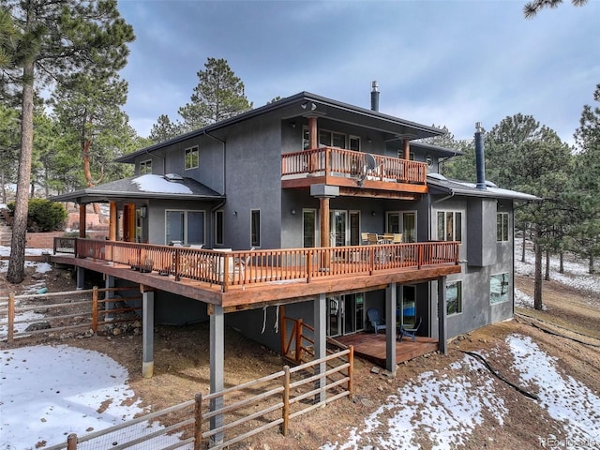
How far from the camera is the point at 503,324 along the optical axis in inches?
662

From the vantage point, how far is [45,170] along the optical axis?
39.5 meters

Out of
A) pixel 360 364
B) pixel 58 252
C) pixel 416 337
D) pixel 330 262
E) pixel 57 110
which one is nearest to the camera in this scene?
pixel 330 262

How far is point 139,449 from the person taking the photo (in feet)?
21.9

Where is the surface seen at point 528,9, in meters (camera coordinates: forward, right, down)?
(7.88, 5.15, -4.86)

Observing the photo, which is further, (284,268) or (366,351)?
(366,351)

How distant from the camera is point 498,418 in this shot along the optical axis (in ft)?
31.9

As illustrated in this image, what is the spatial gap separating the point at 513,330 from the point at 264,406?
42.8 feet

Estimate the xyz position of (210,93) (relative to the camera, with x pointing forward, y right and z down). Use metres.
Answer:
(36.06, -9.26, -13.62)

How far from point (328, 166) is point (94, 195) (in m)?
8.37

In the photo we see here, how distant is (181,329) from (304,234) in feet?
20.4

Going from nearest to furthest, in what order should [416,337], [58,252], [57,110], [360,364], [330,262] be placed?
[330,262] → [360,364] → [416,337] → [58,252] → [57,110]

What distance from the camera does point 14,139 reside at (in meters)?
21.1

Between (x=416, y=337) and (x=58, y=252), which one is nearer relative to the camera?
(x=416, y=337)

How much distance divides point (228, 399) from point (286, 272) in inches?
142

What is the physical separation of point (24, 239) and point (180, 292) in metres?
12.9

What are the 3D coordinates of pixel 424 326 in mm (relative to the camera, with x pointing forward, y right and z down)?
(14219, 5064, 4147)

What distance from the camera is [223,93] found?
1358 inches

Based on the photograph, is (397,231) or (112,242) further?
(397,231)

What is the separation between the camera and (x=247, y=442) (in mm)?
7309

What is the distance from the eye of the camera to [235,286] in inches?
300

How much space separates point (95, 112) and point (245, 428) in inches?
1104

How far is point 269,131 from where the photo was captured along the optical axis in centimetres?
1257
